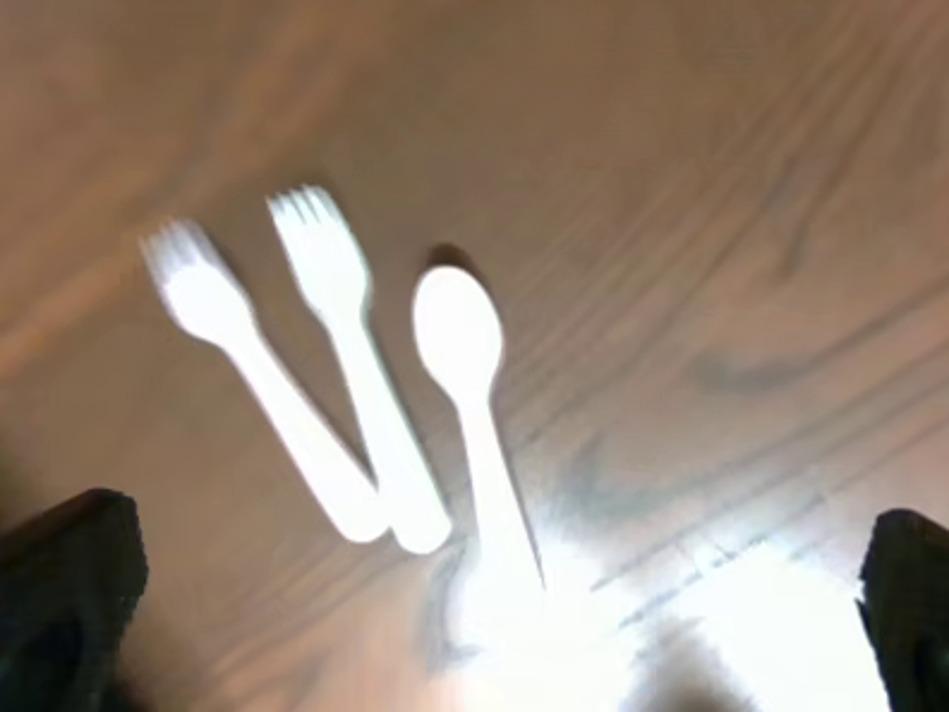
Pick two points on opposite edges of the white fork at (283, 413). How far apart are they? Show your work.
Actual size ~ 16.0 cm
Opposite edges: (158, 233), (371, 538)
Size in pixels = sqrt((371 - 158)**2 + (538 - 233)**2) = 372 px
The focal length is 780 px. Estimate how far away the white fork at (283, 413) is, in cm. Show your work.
Distance = focal length * actual size / size in pixels = 780 * 16.0 / 372 = 33.5 cm
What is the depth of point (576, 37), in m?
0.312
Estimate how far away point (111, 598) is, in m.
0.091
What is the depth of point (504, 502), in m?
0.334
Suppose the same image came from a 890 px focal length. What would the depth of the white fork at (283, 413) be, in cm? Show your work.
Distance = focal length * actual size / size in pixels = 890 * 16.0 / 372 = 38.3 cm
